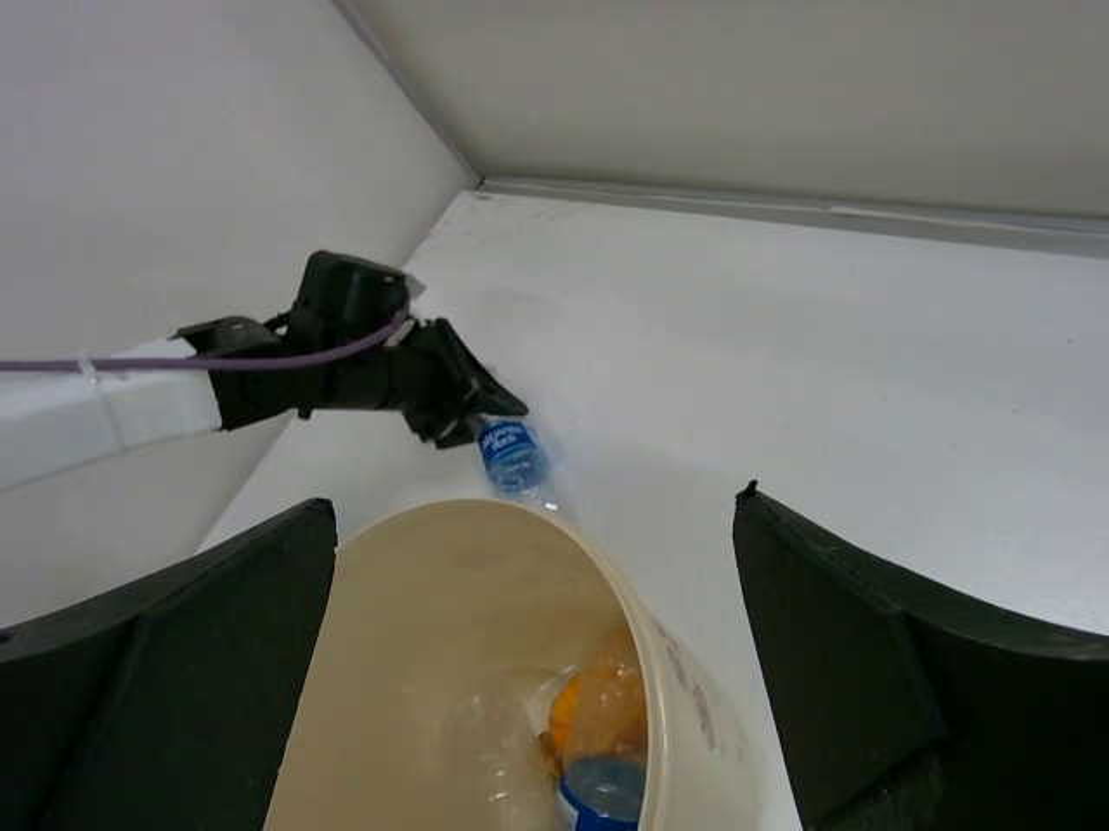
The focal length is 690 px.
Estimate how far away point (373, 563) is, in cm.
38.6
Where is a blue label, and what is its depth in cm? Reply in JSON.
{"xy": [503, 440], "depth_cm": 63.1}
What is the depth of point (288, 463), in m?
0.836
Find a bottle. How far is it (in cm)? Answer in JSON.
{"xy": [498, 774], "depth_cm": 46.7}
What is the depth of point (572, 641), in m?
0.489
